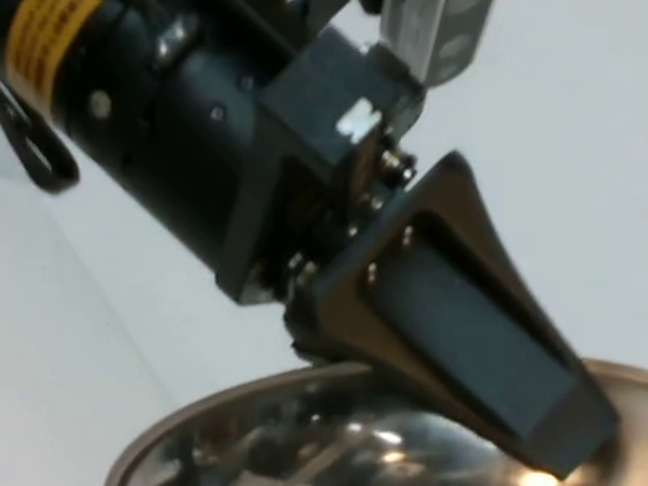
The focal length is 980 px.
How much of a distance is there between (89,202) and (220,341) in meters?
0.28

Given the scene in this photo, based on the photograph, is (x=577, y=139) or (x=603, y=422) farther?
(x=577, y=139)

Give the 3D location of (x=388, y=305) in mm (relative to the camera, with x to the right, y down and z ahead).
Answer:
(14, 14, 210)

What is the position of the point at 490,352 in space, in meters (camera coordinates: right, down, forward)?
(0.036, 0.024, 0.211)

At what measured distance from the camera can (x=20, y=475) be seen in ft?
2.40

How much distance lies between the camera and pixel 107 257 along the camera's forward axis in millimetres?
1026

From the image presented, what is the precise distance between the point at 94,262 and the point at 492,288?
881 mm

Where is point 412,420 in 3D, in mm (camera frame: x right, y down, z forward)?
(22, 44, 239)

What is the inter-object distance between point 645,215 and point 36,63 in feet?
1.38

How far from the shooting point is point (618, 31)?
1.958 ft

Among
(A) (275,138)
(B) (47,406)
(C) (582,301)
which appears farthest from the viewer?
(B) (47,406)

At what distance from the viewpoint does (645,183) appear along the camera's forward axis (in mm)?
569

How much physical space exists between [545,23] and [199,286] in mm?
410

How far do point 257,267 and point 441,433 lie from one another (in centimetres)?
6.3

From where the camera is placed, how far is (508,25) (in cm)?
65.8

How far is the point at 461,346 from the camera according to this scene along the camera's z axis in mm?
211

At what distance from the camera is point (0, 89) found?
241 mm

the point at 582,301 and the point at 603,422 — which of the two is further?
the point at 582,301

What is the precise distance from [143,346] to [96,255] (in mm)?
136

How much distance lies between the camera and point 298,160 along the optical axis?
0.20 meters

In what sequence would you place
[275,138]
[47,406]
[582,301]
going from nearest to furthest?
1. [275,138]
2. [582,301]
3. [47,406]

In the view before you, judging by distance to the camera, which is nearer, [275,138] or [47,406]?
[275,138]

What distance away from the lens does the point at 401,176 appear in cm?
21.5
